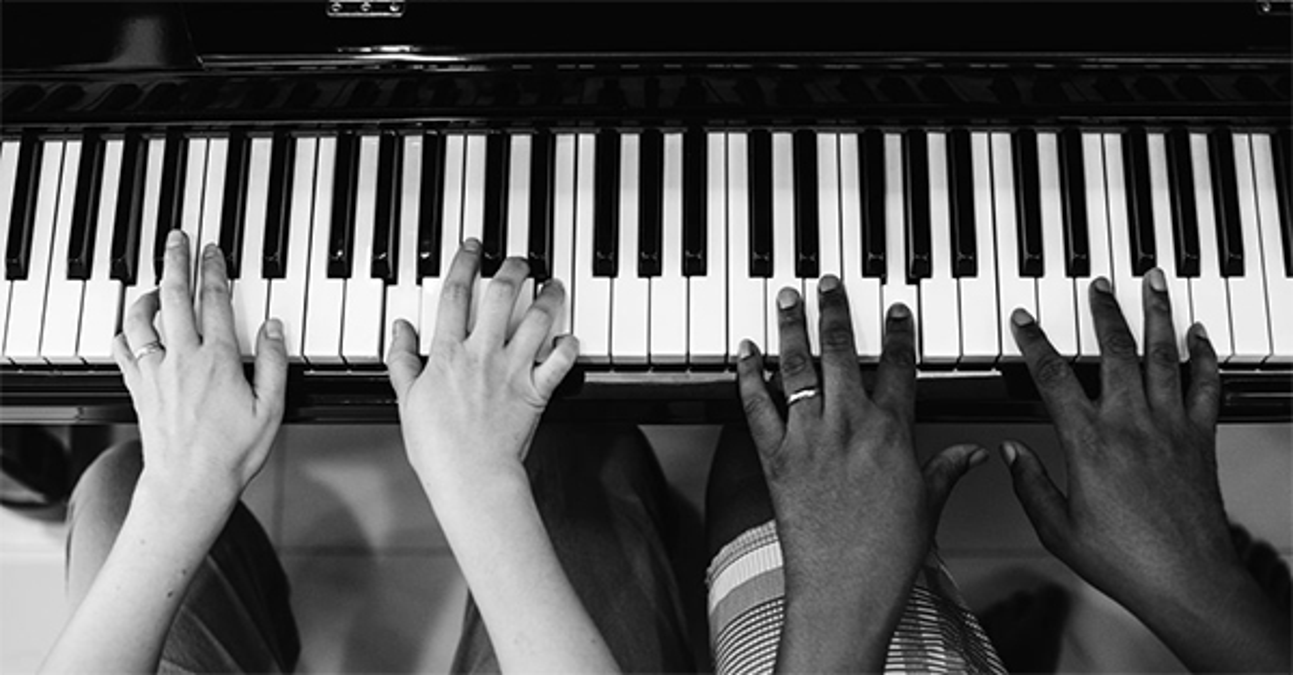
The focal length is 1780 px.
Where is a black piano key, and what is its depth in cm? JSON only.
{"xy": [916, 203], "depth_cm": 115.1}
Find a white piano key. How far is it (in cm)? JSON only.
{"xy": [988, 268], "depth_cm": 114.0}
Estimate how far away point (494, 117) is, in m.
1.15
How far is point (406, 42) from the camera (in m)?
1.13
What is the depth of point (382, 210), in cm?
115.2
